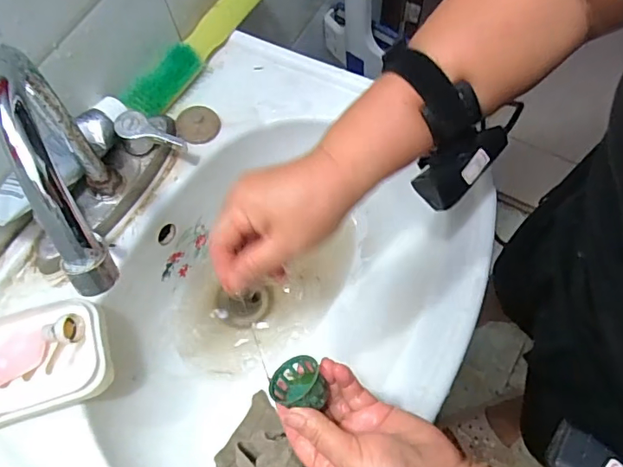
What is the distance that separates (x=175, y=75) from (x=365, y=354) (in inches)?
13.07

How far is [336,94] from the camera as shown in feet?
1.718

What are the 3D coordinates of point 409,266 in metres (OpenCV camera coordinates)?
(0.096, 0.032, 0.490)

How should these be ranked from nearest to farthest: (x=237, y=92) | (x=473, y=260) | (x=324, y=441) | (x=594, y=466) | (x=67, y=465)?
(x=594, y=466) < (x=324, y=441) < (x=67, y=465) < (x=473, y=260) < (x=237, y=92)

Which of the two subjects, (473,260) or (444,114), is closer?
(444,114)

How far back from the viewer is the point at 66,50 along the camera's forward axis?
1.331 ft

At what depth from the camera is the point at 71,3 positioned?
389 millimetres

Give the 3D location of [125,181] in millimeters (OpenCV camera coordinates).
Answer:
(-172, -49, 461)

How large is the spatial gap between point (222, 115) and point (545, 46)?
1.014 feet

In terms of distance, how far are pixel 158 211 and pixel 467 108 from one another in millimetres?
296

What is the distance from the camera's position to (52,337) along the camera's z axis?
395 mm

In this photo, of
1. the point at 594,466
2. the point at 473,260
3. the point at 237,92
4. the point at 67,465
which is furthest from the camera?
the point at 237,92

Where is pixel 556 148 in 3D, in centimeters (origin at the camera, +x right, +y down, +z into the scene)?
(57.9, -20.1, 119.7)

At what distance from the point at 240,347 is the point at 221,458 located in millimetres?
115

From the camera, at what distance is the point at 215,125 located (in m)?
0.493

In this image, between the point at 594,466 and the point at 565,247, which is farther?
the point at 565,247

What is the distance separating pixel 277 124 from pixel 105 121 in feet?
0.542

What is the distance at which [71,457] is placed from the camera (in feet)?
1.272

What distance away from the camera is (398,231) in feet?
1.702

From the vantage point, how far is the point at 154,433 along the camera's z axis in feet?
1.473

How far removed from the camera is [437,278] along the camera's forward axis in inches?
18.19

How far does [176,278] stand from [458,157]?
0.321 m

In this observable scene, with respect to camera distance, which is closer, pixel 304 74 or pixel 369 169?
pixel 369 169
